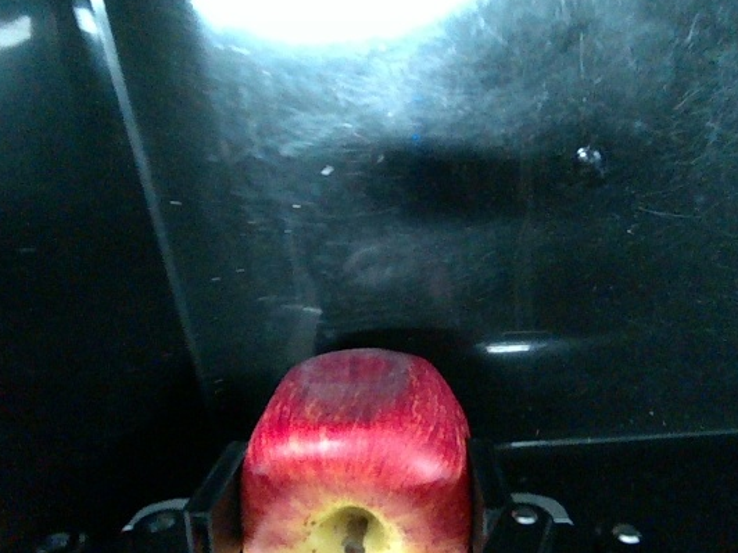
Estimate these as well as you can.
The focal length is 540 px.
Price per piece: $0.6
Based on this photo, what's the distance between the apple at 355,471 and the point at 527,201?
10.2 cm
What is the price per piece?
$0.6
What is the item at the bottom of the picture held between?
Two black gripper fingers
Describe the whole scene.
A red apple, yellowish around the stem, sits at the bottom of the view between the two dark fingers of a gripper. Behind it is a glossy black surface with scratches and small pale specks. A bright light reflects off the surface at the top.
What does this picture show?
A red apple with a yellow area around its stem is held between two black gripper fingers in front of a shiny, scuffed black surface.
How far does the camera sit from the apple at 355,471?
13.3 cm
